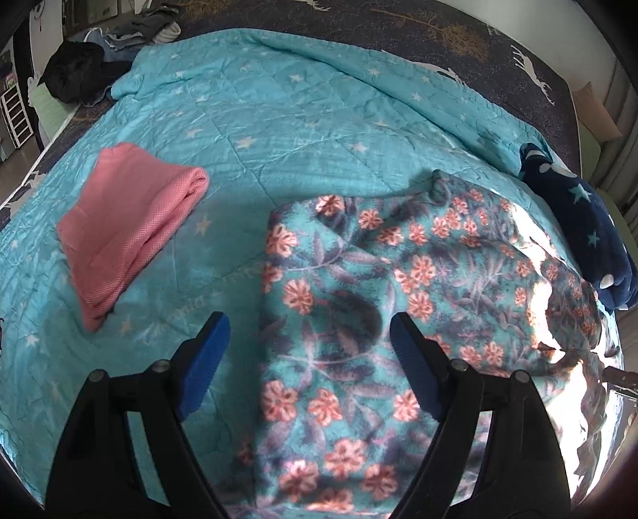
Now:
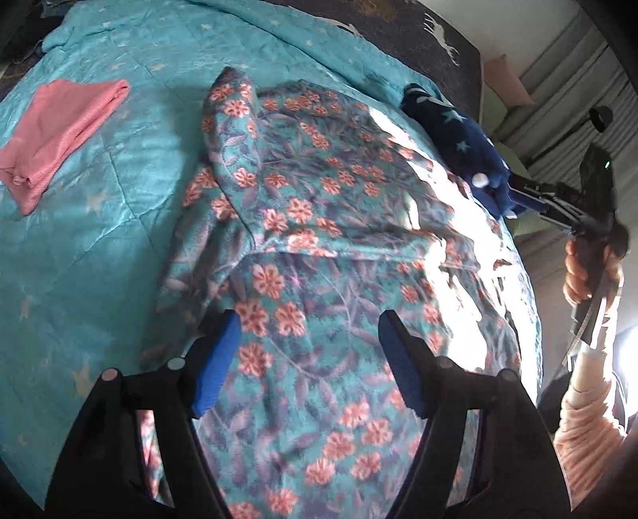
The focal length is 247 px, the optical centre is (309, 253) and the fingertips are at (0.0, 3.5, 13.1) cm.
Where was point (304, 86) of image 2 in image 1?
[447, 188]
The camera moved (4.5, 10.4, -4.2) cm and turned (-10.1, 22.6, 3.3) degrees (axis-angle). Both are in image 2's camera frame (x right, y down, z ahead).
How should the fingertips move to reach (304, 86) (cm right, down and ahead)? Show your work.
Same point in image 1: (447, 188)
Lens distortion: too large to triangulate
Depth by eye ≈ 24.9 cm
Right of the camera ≈ -0.6 cm
Down from the camera ≈ -20.1 cm
Offset = (right, down, depth) - fingertips = (-0.6, -20.1, 24.9) - (0.0, 3.5, 13.1) = (-0.6, -23.6, 11.8) cm
Between the fingers? no
